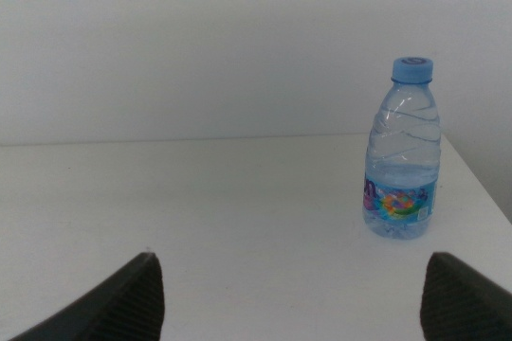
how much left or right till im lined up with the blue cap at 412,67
right: 10.3 cm
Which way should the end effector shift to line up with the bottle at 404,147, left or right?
right
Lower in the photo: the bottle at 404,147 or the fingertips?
the fingertips
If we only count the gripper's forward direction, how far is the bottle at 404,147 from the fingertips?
roughly 24.6 cm
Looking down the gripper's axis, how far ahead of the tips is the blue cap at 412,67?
roughly 24.0 cm
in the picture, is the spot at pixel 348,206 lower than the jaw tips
no
